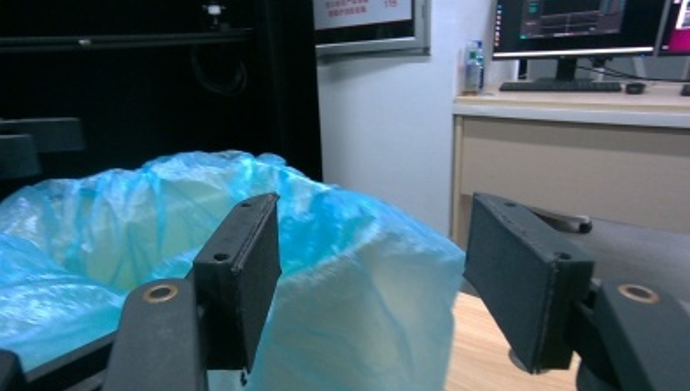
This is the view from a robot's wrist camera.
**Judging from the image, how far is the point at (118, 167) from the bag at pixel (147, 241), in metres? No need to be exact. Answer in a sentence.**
Measured in 3D, the distance from the point at (118, 167) to the bag at pixel (147, 241) is 1.35 metres.

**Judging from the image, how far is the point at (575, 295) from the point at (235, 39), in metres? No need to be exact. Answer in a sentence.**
Measured in 3D, the distance from the point at (575, 295) to the point at (235, 39) is 1.70 metres.

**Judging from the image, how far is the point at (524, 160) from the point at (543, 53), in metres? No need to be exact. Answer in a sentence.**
Measured in 3D, the distance from the point at (524, 160) to the point at (543, 53) is 0.53 metres.

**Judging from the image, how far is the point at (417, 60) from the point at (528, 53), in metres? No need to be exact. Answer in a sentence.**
Measured in 3D, the distance from the point at (417, 60) to the point at (528, 53) is 0.53 metres.

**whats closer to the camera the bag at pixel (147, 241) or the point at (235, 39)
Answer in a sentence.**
Comparing the bag at pixel (147, 241) with the point at (235, 39), the nearer to the camera is the bag at pixel (147, 241).

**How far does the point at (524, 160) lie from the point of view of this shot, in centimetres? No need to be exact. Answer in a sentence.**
Relative to the camera, the point at (524, 160) sits at a depth of 146 centimetres.

